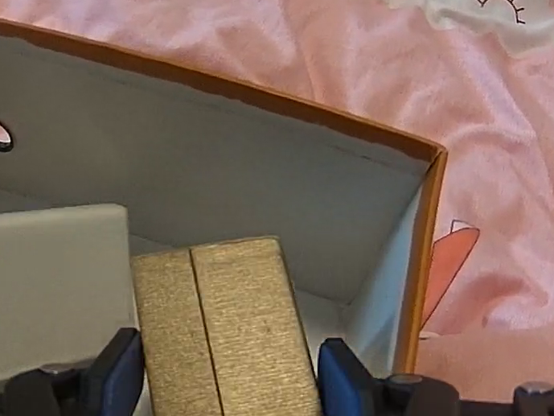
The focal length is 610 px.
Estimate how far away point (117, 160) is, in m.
0.248
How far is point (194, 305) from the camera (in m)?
0.137
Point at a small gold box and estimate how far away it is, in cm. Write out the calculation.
Position in the image: (227, 361)
Opposite edges: (146, 374), (306, 344)
Size in the image = √((306 - 146)² + (374 - 344)²) = 163 px
Physical size ≈ 3.6 cm
Distance = focal length · physical size / size in the image = 610 · 3.6 / 163 = 13.5 cm
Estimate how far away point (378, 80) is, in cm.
34.9
